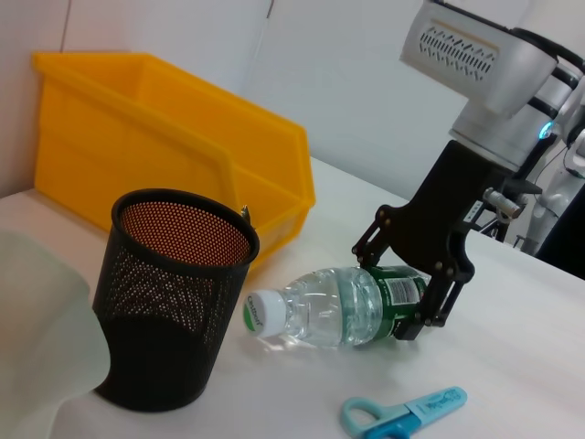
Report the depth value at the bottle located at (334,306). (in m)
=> around 0.408 metres
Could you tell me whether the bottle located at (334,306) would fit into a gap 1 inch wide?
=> no
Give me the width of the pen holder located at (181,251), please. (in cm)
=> around 7.5 centimetres
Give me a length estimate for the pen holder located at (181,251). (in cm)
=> around 12.8 centimetres
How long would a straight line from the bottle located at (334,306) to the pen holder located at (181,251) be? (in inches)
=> around 4.9 inches
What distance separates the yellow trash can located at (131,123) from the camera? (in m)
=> around 0.414 metres
